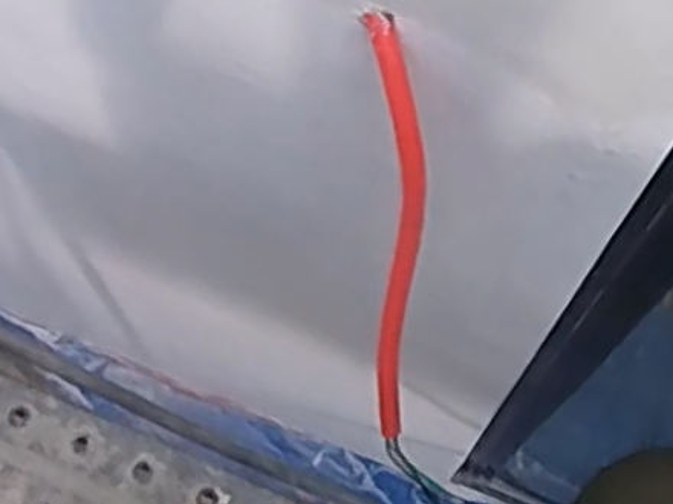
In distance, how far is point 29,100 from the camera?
51.38 inches

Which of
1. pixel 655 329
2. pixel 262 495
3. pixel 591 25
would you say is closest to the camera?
pixel 591 25

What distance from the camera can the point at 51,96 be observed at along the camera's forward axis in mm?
1287

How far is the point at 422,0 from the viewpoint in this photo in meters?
0.694

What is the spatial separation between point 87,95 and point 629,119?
75.3cm

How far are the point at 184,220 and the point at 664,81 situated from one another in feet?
4.112

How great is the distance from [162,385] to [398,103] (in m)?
2.129

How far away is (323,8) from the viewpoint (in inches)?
29.84

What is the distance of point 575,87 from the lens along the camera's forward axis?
0.699 metres

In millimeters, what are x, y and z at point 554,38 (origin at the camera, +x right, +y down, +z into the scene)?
(145, -142, 653)

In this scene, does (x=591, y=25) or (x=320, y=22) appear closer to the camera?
(x=591, y=25)

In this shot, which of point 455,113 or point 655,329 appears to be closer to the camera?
point 455,113

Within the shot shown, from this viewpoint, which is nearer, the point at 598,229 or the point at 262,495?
the point at 262,495

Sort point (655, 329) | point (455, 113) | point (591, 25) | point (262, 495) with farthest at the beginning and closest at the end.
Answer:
1. point (655, 329)
2. point (455, 113)
3. point (262, 495)
4. point (591, 25)

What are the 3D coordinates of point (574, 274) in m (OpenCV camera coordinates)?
(0.243, 0.023, 1.009)

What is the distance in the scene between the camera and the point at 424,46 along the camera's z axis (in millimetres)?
737

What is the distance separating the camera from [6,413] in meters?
0.753

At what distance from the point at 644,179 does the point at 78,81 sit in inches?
28.54

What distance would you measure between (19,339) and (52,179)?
71.1cm

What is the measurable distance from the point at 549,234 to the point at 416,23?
31.7 centimetres

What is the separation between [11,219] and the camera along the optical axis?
1.944 m

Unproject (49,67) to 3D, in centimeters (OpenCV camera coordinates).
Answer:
(-34.7, -22.4, 123.3)

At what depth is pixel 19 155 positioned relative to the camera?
70.04 inches
